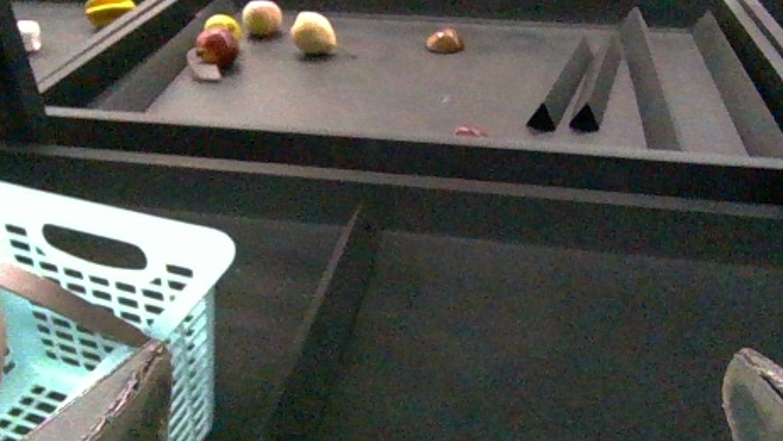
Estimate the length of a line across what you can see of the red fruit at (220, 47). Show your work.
Physical size ≈ 7.7 cm
Edge pixels: (198, 36), (236, 55)
Size in the image = √((236 − 198)² + (55 − 36)²) = 42 px
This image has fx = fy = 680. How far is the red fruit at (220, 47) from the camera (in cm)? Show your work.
Distance = focal length × physical size ÷ size in the image = 680 × 7.7 ÷ 42 = 124.7 cm
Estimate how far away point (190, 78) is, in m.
1.252
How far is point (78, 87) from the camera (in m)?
1.125
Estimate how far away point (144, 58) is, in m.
1.304
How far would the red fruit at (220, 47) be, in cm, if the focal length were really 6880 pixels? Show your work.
Distance = focal length × physical size ÷ size in the image = 6880 × 7.7 ÷ 42 = 1261.3 cm
